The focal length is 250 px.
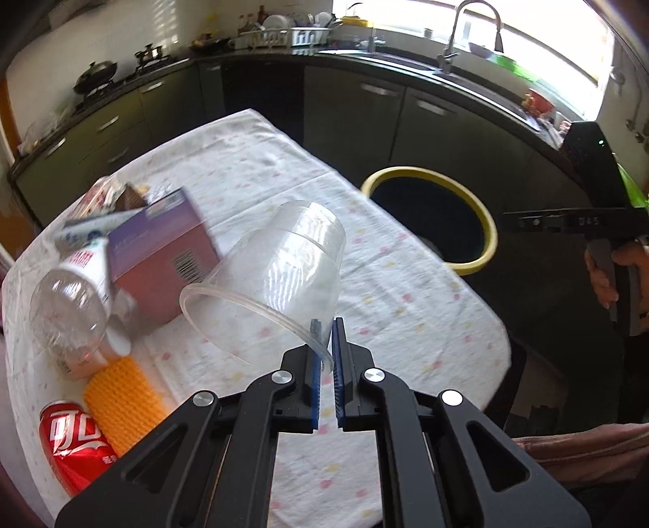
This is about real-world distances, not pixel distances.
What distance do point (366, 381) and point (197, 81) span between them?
5.564ft

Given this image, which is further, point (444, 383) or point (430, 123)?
point (430, 123)

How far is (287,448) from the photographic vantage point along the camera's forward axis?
0.15 meters

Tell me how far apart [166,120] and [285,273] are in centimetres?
159.3

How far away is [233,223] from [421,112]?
2.095ft

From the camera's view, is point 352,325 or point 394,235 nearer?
point 352,325

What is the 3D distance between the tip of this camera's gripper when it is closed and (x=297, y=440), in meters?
0.10

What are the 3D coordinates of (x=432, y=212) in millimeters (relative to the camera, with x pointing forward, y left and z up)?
(457, -220, 111)

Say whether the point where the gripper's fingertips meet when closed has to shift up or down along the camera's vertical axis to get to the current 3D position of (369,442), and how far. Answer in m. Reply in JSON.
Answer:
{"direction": "down", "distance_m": 0.094}

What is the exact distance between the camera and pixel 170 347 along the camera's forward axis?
0.18 metres

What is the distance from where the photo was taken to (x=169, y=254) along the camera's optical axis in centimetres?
15.4

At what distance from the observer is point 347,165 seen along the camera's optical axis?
3.003ft

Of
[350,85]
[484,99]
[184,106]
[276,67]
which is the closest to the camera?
[484,99]

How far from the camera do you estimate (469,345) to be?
195mm

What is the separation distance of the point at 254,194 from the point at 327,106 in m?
0.69

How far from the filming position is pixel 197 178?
1.023ft

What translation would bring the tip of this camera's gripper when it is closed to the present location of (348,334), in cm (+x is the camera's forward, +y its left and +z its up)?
(6.9, -2.2, -2.0)

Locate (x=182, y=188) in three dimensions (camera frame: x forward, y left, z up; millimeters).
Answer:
(179, 117, 66)

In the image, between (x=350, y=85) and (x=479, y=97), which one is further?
(x=350, y=85)

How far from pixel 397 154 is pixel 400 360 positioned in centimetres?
73.1

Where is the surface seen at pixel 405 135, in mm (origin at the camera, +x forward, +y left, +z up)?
(671, -259, 411)

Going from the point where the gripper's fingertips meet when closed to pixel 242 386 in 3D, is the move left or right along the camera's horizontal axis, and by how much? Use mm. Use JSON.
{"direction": "left", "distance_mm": 61}

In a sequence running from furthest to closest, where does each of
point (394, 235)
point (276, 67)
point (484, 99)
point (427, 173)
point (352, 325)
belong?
1. point (276, 67)
2. point (484, 99)
3. point (427, 173)
4. point (394, 235)
5. point (352, 325)

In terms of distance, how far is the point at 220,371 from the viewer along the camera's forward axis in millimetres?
175

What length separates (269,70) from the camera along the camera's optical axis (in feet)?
2.57

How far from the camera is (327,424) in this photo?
0.16m

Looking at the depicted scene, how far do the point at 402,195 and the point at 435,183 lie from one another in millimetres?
70
